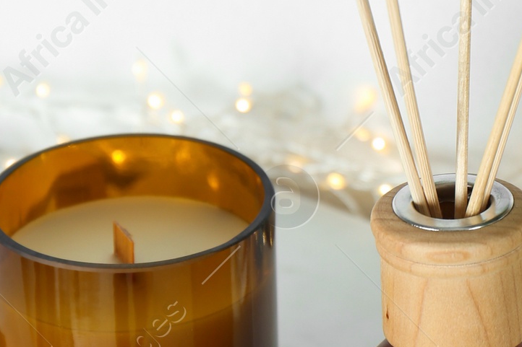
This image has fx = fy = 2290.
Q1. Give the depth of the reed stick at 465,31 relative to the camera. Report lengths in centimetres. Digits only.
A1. 63.2

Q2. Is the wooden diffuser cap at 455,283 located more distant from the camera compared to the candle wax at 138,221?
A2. no

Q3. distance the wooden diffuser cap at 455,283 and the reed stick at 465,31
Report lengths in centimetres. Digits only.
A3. 7.2

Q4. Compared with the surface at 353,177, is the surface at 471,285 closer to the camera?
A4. yes

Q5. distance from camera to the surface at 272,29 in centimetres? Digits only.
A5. 91.0

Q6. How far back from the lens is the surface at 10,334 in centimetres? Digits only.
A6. 66.7

